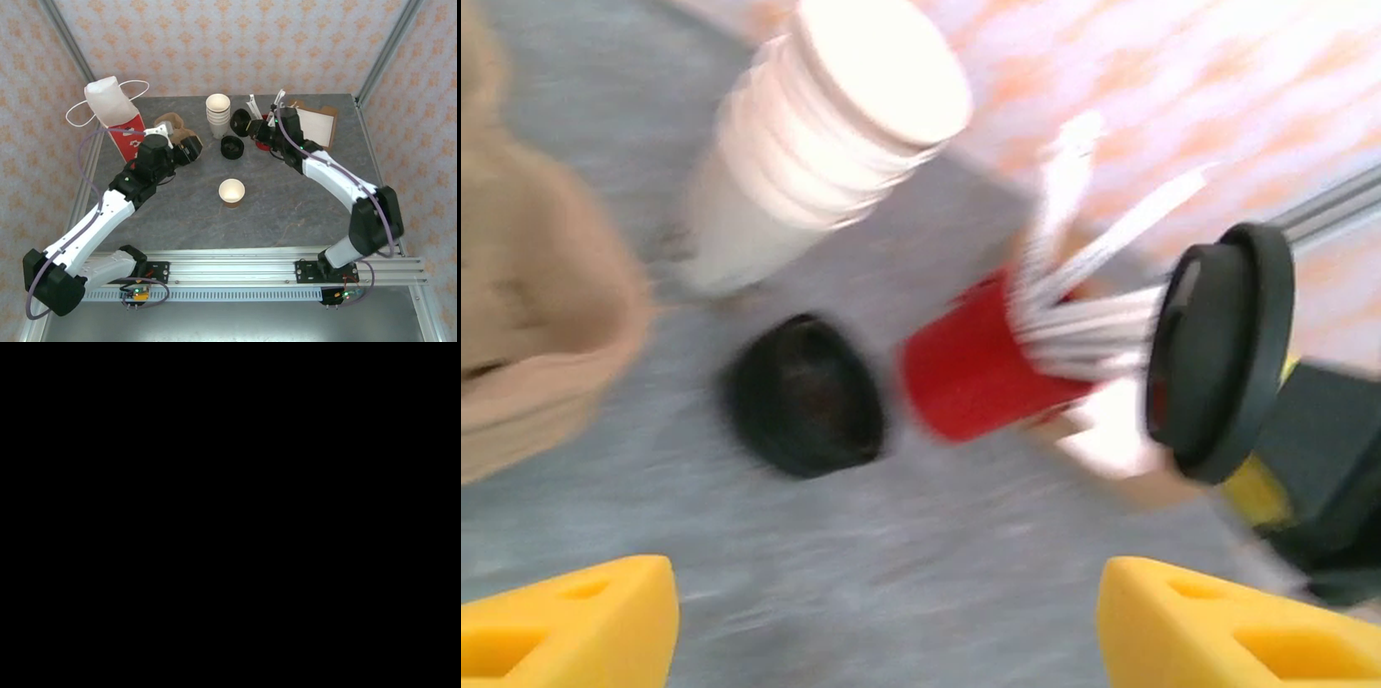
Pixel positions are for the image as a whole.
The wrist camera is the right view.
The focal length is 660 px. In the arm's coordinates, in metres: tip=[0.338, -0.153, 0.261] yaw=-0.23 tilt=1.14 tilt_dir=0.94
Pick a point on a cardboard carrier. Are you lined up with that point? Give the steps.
Cardboard carrier: at (469, 344)
Spot straight below the gripper: (488, 683)
Error right in the image: about -0.050 m
Error up in the image: about 0.108 m
Image right, in the arm's axes = (cos(yaw), sin(yaw)) = (cos(-0.23), sin(-0.23)) = (0.974, -0.228)
Image up, in the arm's axes = (-sin(yaw), cos(yaw)) = (0.228, 0.974)
Move = error right * image right + error up * image up = -0.050 * (0.974, -0.228) + 0.108 * (0.228, 0.974) = (-0.024, 0.117) m
Goal = tip + move = (0.338, -0.153) + (-0.024, 0.117) = (0.314, -0.036) m
Distance to move = sqrt((-0.024)^2 + 0.117^2) = 0.119 m
Lined up (within 0.02 m)? 0.119 >= 0.02, so no
